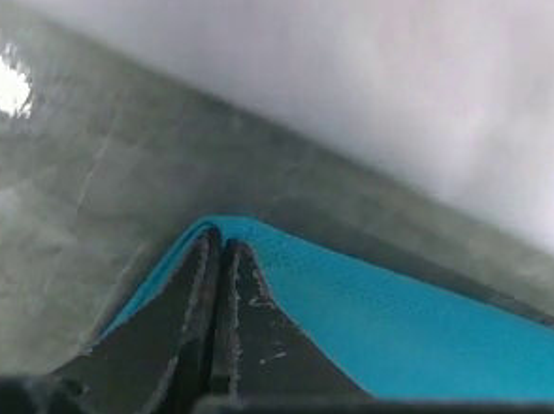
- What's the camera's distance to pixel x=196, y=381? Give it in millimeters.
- about 84 millimeters
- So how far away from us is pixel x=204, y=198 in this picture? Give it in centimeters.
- about 17.9 centimeters
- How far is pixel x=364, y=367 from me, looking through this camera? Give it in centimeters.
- about 20.4 centimeters
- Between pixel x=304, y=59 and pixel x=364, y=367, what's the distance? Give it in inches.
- about 3.7 inches
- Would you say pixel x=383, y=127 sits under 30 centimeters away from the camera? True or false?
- true
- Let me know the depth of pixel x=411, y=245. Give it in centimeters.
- about 19.8 centimeters
